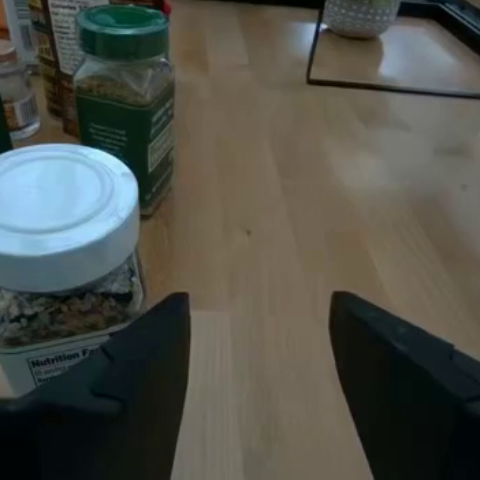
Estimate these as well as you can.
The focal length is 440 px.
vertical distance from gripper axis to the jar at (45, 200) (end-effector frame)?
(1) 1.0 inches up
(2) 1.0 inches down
(1)
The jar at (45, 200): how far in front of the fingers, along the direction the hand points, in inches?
0.3 inches
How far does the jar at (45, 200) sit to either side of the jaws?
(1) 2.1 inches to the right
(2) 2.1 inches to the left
(2)
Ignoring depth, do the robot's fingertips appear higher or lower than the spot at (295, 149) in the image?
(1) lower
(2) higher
(1)
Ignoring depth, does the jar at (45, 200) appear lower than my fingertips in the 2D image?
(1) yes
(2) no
(2)
